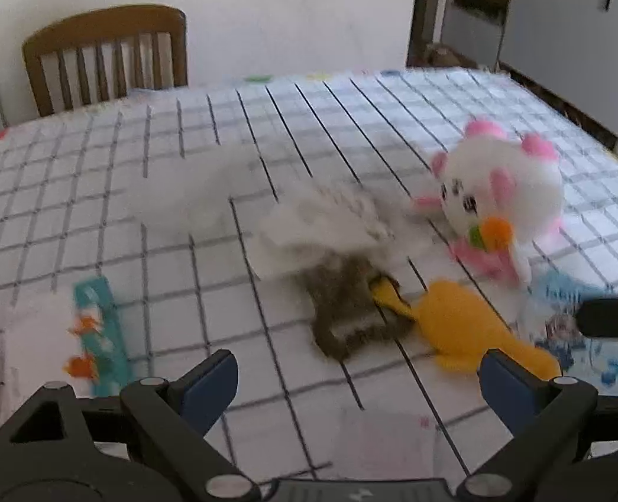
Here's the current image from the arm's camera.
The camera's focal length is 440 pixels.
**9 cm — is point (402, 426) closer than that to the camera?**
No.

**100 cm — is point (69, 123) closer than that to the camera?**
Yes.

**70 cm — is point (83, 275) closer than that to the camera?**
Yes.

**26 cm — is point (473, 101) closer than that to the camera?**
No.

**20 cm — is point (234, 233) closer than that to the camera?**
No.

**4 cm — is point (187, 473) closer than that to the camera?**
No.

